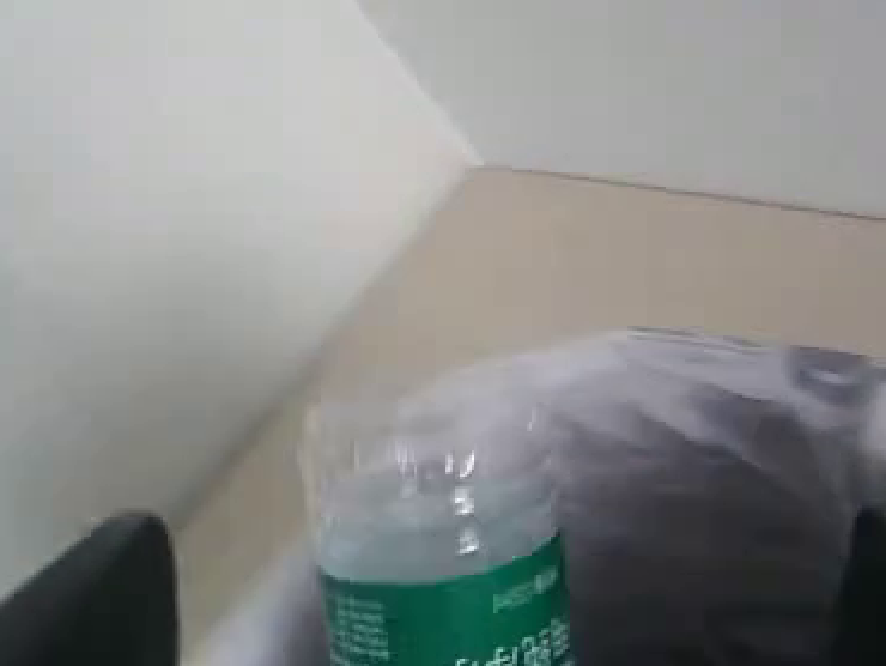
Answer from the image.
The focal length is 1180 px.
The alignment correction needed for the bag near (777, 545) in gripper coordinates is 8.2 centimeters right and 12.3 centimeters down.
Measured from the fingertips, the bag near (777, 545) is 24.5 centimeters away.
